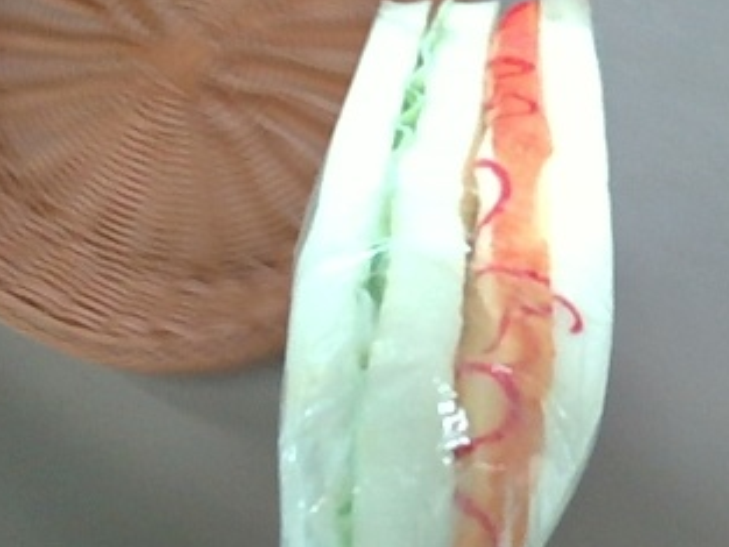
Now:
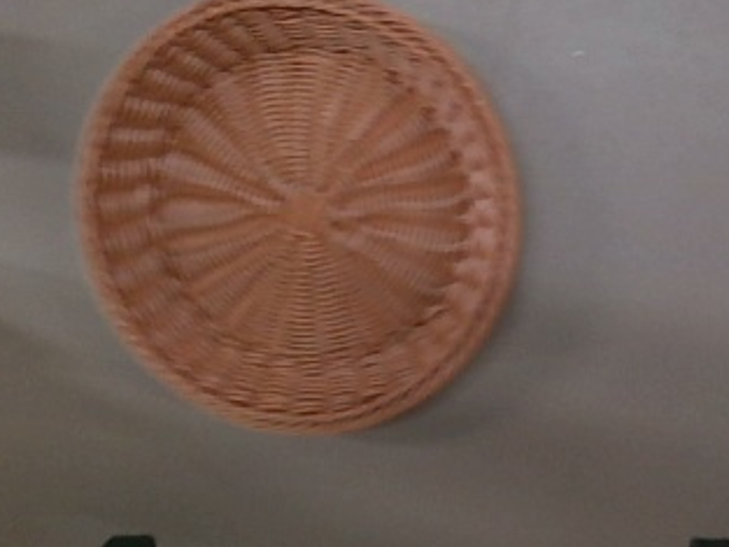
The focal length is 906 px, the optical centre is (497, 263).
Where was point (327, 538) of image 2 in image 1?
[49, 499]
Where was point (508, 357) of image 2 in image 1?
hidden
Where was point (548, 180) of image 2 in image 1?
hidden
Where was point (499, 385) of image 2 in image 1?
hidden
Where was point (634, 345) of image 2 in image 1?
hidden
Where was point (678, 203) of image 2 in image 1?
[669, 240]
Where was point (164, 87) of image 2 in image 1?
out of view
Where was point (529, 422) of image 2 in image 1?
hidden
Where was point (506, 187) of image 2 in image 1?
hidden
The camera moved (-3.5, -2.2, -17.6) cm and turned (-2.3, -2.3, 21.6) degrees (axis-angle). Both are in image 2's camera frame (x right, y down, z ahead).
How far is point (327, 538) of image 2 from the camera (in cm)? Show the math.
Match in image 1: (49, 499)
Lens distortion: small
With the camera's turn undone = (49, 499) rotated by (2.3, 2.3, -21.6) degrees = (205, 595)
Shift in x = 205 - 327 = -122 px
Pixels from centre = 205 - 497 = -292 px
Depth = (focal length * move right - pixels from centre * move ahead) / shift = (906 * (-3.5) - (-292) * (-17.6)) / (-122) = (-3171 - 5139.2) / (-122) = -8310.2 / (-122) = 68.1 cm
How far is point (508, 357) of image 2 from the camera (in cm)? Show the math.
Match in image 1: hidden, so can't triangulate
Estimated depth ≈ 64.3 cm
